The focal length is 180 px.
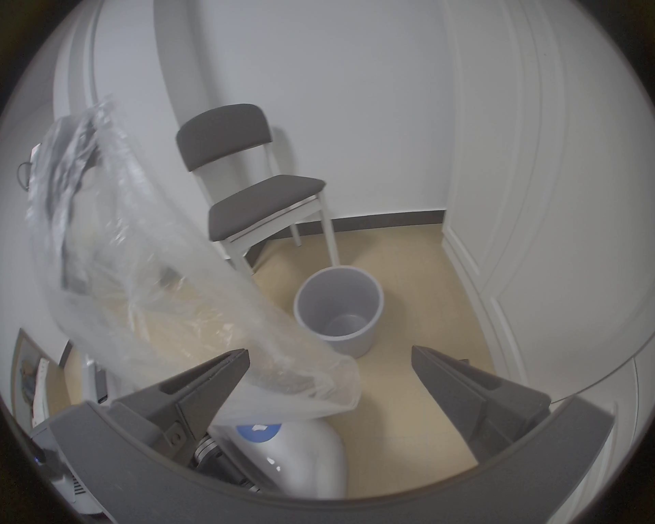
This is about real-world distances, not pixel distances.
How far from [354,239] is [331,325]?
54.1cm

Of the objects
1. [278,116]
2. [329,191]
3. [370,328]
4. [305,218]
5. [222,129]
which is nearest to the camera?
[370,328]

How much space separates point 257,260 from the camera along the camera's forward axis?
3.411 feet

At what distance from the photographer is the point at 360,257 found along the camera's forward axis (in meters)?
0.888

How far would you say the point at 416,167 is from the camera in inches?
30.67

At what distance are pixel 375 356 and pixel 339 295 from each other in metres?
0.238

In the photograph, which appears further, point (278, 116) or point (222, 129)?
point (278, 116)

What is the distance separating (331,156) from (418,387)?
3.293 feet

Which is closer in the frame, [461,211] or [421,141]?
[461,211]

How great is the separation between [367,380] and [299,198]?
0.588 metres

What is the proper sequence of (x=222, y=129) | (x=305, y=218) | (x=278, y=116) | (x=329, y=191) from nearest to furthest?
(x=222, y=129) < (x=278, y=116) < (x=329, y=191) < (x=305, y=218)

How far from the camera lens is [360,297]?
0.554 metres

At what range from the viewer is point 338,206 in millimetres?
986

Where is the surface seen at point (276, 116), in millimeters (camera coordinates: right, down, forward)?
(-243, -691, 670)

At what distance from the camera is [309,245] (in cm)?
104.5

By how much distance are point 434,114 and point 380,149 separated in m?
0.319

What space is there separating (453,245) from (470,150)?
40.2 centimetres

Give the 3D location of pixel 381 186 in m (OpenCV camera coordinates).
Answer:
(0.289, -0.402, 0.875)

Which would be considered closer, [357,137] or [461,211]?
[461,211]

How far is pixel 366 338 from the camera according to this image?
407 mm

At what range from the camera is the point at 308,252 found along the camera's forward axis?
3.243ft

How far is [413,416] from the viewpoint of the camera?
366 mm

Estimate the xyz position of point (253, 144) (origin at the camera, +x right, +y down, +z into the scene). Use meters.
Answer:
(-0.315, -0.505, 0.637)
